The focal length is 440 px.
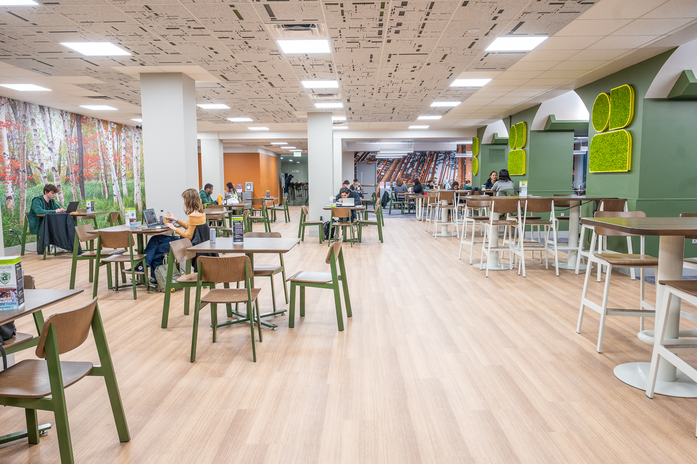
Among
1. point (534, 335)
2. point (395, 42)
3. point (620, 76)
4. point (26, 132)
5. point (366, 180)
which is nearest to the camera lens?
point (534, 335)

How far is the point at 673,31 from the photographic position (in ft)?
16.2

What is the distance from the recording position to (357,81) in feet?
24.3

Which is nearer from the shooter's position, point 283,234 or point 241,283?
point 241,283

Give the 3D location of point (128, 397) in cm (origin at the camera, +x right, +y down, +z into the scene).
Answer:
(-134, 101, 269)

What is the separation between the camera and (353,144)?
70.7 ft

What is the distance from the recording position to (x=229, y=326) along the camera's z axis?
13.4ft

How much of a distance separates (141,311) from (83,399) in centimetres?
203

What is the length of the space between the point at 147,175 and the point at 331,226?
357 centimetres

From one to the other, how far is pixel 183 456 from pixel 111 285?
4166mm

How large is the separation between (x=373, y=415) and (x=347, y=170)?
20.3 meters

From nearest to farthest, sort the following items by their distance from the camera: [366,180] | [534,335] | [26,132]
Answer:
[534,335] < [26,132] < [366,180]

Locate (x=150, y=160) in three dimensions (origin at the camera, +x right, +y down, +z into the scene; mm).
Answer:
(-3014, -1090, 6725)

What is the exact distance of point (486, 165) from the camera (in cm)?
1433

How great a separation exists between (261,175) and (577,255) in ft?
59.2

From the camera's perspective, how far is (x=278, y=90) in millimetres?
8155

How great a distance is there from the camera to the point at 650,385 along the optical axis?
2.60 m

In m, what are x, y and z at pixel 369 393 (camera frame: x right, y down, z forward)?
(0.13, 0.99, 2.70)

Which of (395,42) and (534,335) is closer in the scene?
(534,335)

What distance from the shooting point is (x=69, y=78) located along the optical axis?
727 cm

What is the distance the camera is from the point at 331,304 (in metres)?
4.75

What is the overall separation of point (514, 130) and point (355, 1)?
27.2 feet

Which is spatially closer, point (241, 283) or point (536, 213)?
point (241, 283)
